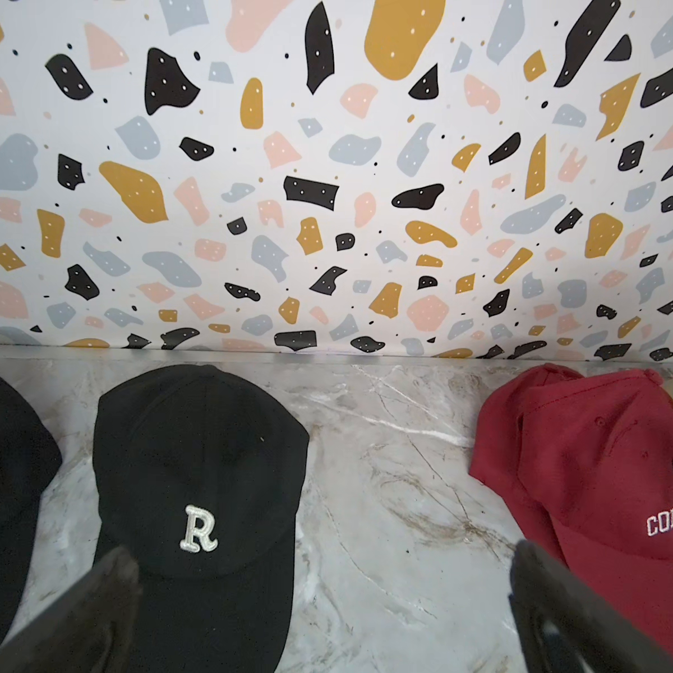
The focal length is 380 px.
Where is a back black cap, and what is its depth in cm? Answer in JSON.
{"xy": [197, 466], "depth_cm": 28.6}
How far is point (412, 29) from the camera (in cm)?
27.2
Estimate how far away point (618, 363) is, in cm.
58.9
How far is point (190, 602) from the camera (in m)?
0.288
